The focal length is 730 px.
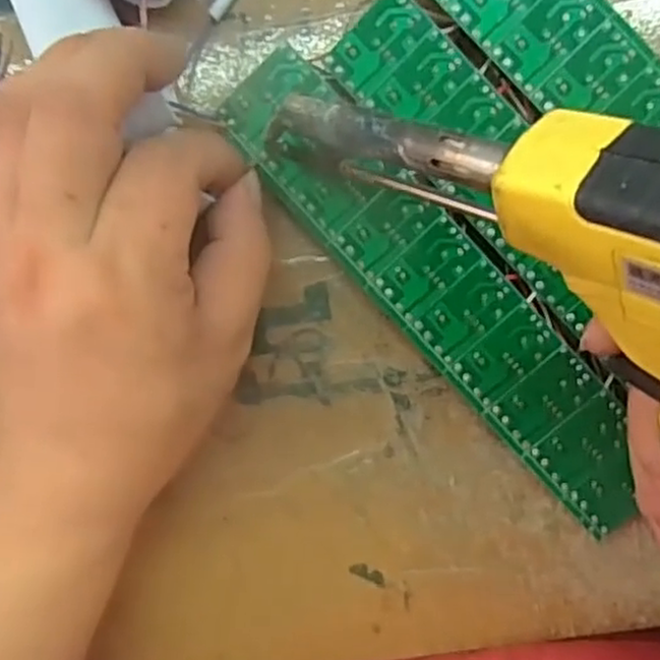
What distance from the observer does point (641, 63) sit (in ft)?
0.809

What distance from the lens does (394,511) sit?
0.275 metres

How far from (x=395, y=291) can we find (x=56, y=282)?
0.117 meters

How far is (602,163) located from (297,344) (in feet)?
0.477

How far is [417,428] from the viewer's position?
274mm

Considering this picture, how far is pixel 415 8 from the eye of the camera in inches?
9.85

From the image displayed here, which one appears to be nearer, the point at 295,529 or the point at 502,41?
the point at 502,41

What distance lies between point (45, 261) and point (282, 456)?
0.388 ft

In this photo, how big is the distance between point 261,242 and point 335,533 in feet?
0.372

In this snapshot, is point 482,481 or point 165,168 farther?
point 482,481

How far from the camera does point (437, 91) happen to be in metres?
0.253

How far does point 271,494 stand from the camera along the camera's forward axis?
277 millimetres

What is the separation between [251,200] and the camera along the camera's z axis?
9.67 inches

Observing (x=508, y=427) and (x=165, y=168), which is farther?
(x=508, y=427)

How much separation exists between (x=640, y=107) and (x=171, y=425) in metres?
0.187

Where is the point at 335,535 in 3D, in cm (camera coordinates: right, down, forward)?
(0.2, 7.8, 27.6)

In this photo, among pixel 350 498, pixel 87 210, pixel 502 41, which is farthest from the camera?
pixel 350 498

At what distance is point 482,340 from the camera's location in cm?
25.9

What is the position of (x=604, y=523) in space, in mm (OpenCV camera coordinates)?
(97, 68, 258)

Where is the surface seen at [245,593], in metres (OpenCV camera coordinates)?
(-0.032, 0.101, 0.280)

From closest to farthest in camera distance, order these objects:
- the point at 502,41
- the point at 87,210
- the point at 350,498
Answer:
the point at 87,210 → the point at 502,41 → the point at 350,498

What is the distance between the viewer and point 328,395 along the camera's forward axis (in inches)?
10.85
